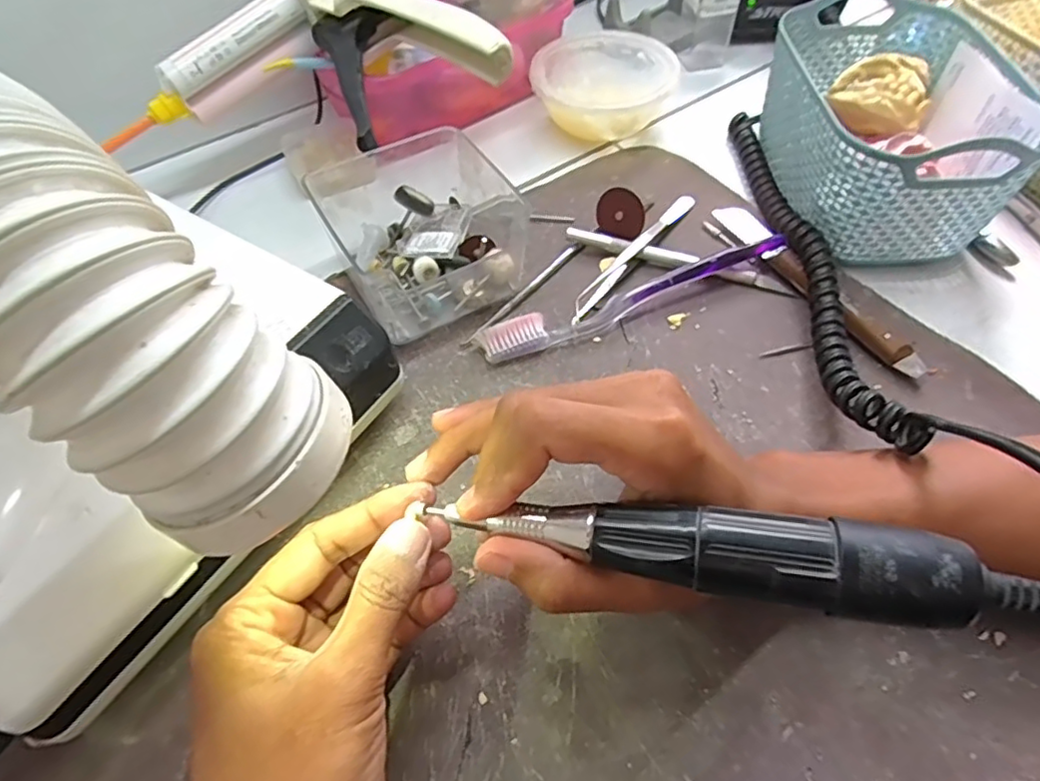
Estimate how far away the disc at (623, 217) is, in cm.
38.4
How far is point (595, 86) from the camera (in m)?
0.438
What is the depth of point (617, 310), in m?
0.343
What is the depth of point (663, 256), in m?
0.367
